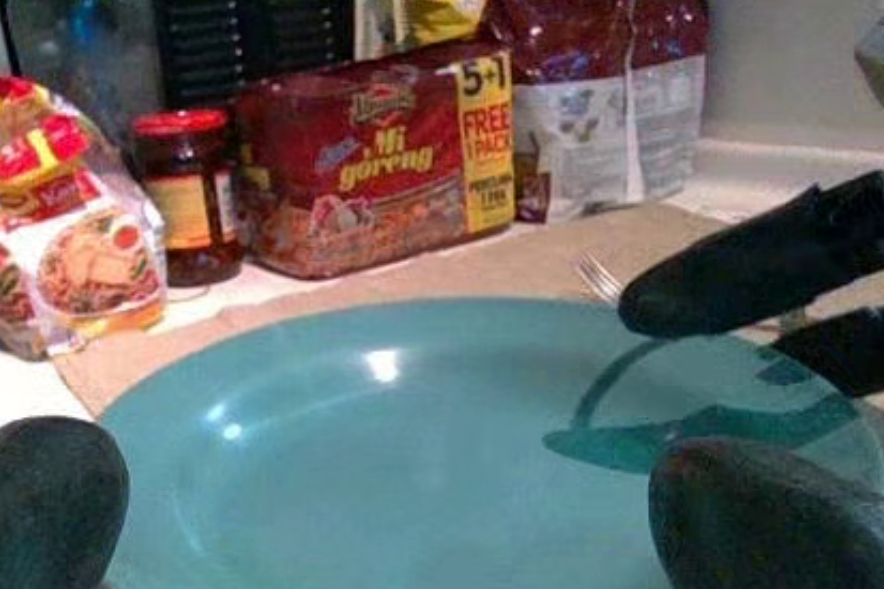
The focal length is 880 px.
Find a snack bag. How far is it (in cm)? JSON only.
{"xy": [56, 236], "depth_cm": 44.3}
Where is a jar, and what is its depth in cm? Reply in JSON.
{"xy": [180, 144], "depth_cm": 51.9}
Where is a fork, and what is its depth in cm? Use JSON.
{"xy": [593, 273], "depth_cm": 45.0}
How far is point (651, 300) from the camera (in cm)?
24.7
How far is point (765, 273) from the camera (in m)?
0.23
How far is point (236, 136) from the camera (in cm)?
53.6
